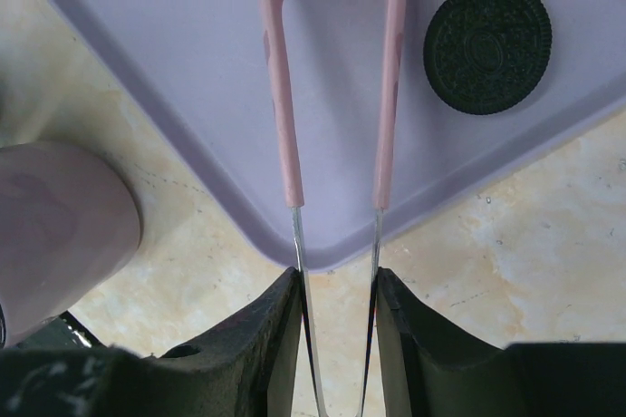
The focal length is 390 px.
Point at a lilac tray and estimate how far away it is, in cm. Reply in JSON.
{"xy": [179, 49], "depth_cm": 18.1}
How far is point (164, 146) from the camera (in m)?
0.206
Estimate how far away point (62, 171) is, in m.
0.191
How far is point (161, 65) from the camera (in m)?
0.186
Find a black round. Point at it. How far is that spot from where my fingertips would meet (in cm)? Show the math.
Where the fingertips would meet: at (341, 274), depth ≈ 14.9 cm
Black round: at (488, 35), depth ≈ 14.0 cm
Forward = object depth - fingertip depth = 14.0 - 14.9 = -0.9 cm
Right of the fingertips ≈ 5.3 cm
Down from the fingertips ≈ -8.7 cm
Total distance = sqrt(forward^2 + right^2 + down^2) = sqrt((-0.9)^2 + 5.3^2 + (-8.7)^2) = 10.2 cm
